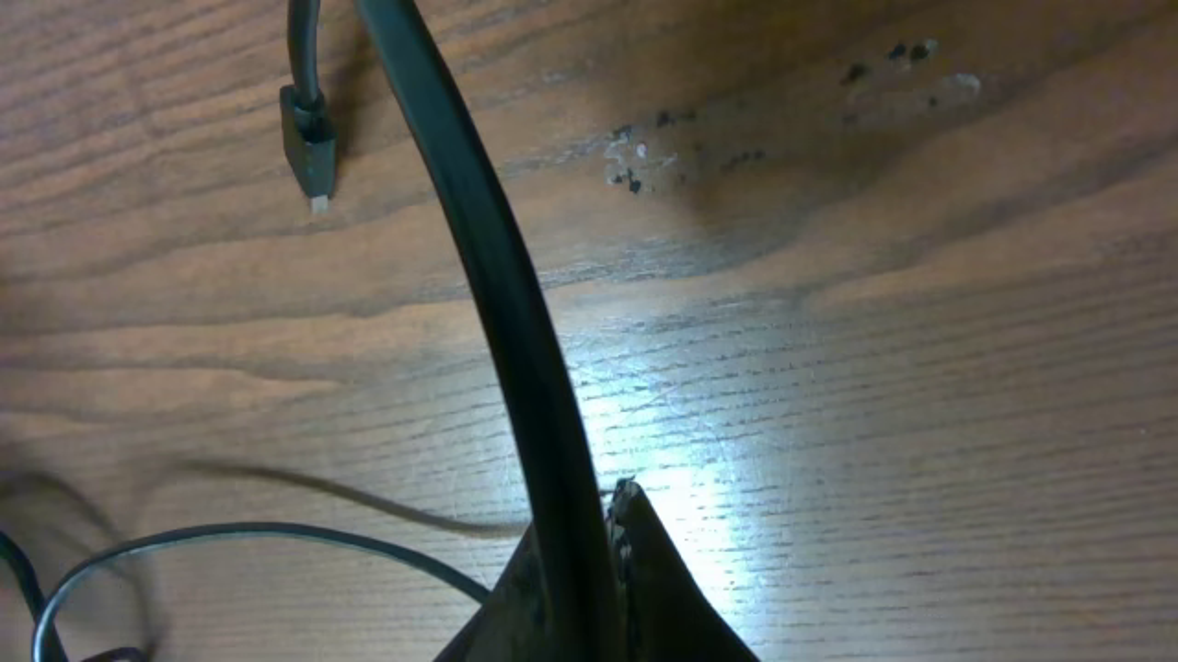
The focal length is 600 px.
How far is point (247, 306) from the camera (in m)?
0.182
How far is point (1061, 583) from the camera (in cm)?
15.4
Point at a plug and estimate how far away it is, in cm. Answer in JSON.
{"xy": [308, 131], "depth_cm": 15.2}
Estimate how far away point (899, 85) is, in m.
0.128
